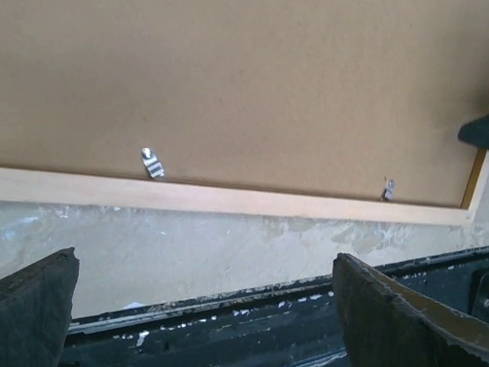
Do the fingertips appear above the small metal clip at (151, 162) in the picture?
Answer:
No.
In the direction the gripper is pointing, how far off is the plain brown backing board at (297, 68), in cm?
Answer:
Around 14.9 cm to go.
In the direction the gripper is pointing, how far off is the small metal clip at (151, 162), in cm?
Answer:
Around 8.5 cm to go.
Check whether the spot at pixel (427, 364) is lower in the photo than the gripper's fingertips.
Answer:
Yes.
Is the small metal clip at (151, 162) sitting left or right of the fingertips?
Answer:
Hmm, left.
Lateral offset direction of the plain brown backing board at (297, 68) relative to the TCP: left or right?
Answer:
Easy: right.
